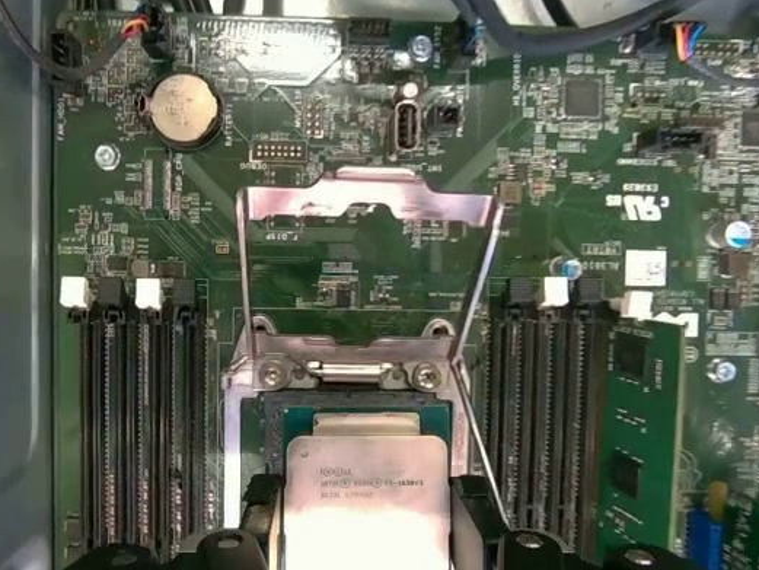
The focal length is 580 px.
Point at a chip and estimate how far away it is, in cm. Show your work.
Position in the image: (583, 92)
Edge pixels: (583, 79), (583, 117)
Span in the image = 117 - 79 = 38 px
Real span ≈ 1.2 cm
Distance from the camera = focal length × real span / span in the image = 580 × 1.2 / 38 = 18.3 cm
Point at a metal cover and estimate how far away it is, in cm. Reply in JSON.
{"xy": [366, 499], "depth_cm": 15.0}
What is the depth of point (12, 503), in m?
0.16
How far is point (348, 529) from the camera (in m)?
0.15
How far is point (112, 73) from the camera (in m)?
0.17
